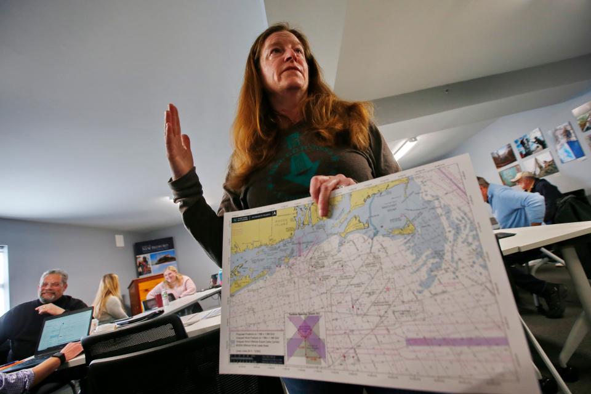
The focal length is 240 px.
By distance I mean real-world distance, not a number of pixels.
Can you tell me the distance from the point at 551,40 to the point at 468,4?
73.3 inches

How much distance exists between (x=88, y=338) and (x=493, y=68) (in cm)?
506

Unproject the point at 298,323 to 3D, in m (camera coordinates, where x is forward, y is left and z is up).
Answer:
(0.49, -0.01, -0.26)

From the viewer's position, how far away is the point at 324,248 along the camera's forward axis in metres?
0.51

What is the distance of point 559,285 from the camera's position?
2.38 meters

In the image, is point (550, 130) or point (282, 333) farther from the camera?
point (550, 130)

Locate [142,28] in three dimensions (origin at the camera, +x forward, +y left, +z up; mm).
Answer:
(1823, 1173, 1296)

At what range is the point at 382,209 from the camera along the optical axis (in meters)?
0.48

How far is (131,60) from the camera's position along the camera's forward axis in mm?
2051

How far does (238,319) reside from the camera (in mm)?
538

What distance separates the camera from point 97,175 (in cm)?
374

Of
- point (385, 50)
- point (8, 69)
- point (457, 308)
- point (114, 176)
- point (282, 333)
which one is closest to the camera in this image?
point (457, 308)

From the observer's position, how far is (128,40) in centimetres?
189

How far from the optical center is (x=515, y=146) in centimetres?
532

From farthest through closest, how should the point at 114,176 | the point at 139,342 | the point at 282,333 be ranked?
the point at 114,176, the point at 139,342, the point at 282,333

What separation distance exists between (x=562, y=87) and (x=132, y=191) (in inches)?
295

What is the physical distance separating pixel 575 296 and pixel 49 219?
884cm

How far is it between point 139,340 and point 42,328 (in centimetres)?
168

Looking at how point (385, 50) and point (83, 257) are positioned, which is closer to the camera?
point (385, 50)

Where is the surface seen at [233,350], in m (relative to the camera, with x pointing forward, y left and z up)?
(0.52, 0.14, -0.34)

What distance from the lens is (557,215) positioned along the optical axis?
10.4 ft

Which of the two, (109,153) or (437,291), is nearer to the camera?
(437,291)

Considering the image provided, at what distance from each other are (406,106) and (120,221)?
7.19 m
